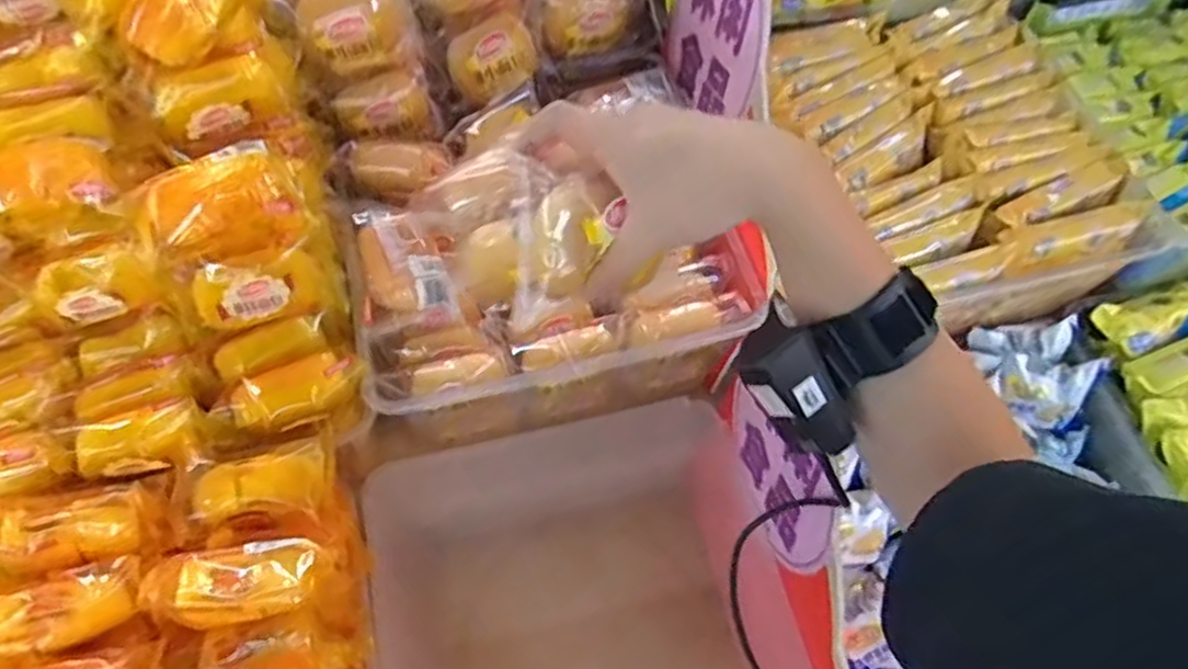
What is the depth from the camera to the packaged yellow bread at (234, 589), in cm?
43.5
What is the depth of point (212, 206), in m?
0.456
